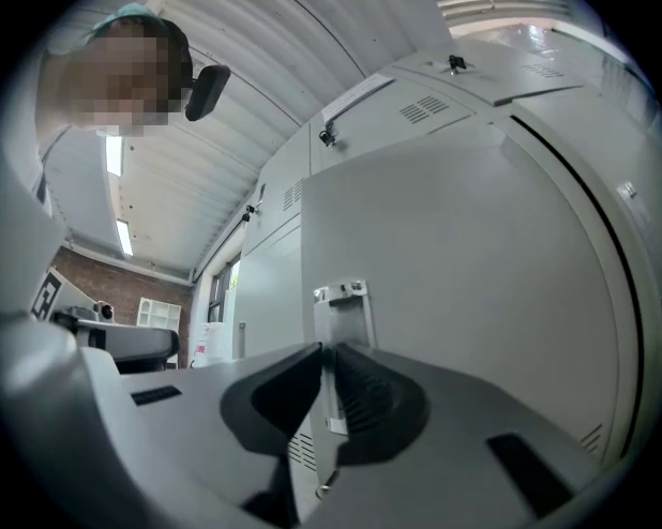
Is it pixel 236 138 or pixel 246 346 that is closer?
pixel 246 346

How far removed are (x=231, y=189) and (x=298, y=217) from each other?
6.807ft

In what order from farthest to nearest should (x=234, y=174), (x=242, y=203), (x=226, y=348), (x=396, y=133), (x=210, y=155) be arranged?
1. (x=242, y=203)
2. (x=234, y=174)
3. (x=210, y=155)
4. (x=226, y=348)
5. (x=396, y=133)

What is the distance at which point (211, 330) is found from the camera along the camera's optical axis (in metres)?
1.127

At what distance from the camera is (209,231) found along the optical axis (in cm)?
236.5

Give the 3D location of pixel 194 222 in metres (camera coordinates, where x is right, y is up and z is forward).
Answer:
(-2.193, 0.674, 2.098)

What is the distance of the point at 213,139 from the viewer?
1164mm

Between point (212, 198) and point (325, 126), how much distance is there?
221.5 cm

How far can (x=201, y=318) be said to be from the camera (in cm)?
278.0

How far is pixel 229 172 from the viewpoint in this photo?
1549mm

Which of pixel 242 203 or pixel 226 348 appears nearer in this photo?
pixel 226 348

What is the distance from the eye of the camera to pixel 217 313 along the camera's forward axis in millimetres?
2682

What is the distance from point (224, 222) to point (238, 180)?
2.851 ft

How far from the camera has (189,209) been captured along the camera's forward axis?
72.83 inches

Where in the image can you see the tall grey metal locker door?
(468, 255)

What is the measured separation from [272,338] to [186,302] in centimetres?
466.7

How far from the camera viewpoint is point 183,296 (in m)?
3.198

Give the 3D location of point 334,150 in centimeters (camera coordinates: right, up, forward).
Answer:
(0.7, 22.6, 28.0)
